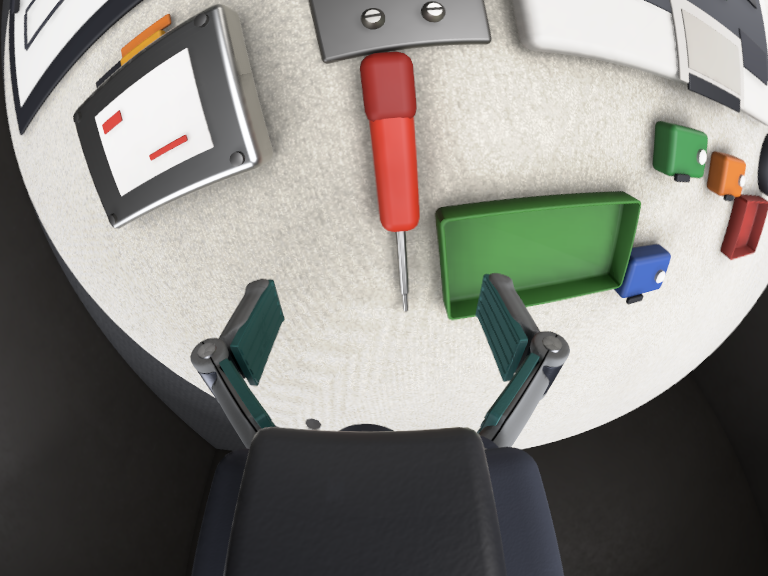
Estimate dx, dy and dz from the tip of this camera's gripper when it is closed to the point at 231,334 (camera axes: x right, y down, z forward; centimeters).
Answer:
(-5.5, 1.3, -3.8)

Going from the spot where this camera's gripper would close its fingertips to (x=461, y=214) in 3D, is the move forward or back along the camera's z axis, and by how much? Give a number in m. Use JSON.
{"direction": "forward", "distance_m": 0.069}

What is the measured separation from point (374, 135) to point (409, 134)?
2.3 cm

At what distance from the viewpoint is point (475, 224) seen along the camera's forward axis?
233mm

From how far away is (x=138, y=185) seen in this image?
0.541ft

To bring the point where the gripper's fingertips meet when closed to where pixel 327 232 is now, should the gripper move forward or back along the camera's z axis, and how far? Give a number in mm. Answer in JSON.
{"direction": "forward", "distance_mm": 100}

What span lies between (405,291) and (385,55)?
0.610ft

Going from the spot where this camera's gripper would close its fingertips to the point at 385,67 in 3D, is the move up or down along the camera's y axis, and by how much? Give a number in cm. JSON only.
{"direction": "up", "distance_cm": 13.6}

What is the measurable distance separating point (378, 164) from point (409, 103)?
4.6 cm

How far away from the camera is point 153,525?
1.17 metres

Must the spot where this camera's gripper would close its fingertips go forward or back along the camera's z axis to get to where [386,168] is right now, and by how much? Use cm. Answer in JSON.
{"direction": "forward", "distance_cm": 4.6}

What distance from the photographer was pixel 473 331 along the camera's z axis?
304 millimetres

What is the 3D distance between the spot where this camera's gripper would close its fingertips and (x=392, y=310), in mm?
150

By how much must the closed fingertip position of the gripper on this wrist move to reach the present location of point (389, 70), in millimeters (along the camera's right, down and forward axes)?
(6, -135, 6)

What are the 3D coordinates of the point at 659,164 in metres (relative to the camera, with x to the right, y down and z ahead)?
(0.263, -0.118, 0.172)

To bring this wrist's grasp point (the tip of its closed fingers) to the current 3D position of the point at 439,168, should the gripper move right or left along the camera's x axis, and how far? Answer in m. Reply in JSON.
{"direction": "right", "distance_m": 0.044}

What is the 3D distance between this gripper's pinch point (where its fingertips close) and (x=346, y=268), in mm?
126

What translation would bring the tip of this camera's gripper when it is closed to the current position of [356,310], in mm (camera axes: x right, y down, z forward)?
(-24, 18, 148)

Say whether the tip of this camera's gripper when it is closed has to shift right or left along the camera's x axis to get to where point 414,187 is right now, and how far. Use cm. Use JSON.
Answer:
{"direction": "right", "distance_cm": 2.3}

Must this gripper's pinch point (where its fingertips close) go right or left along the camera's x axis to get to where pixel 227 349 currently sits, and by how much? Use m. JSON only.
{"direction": "left", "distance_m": 0.054}
